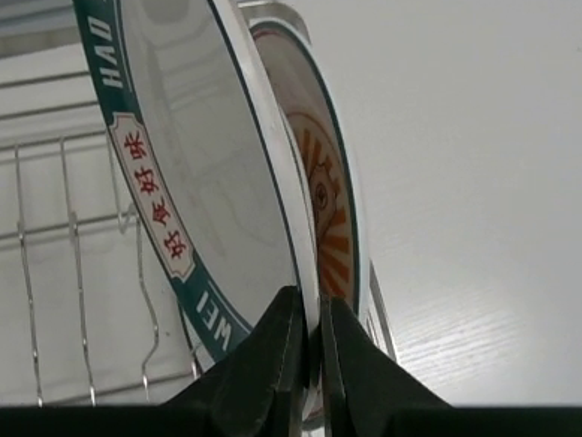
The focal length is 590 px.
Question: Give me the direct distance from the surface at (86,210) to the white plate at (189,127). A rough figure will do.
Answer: 235 mm

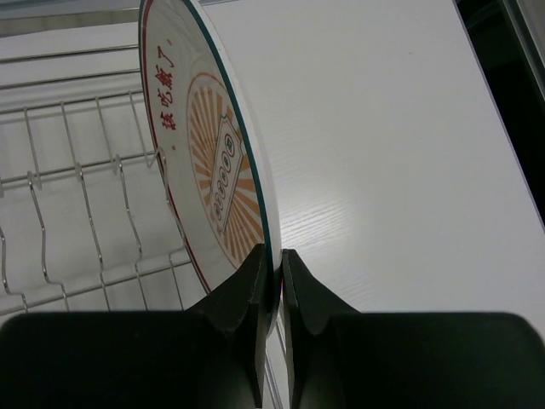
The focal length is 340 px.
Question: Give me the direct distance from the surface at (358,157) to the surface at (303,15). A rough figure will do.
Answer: 186 mm

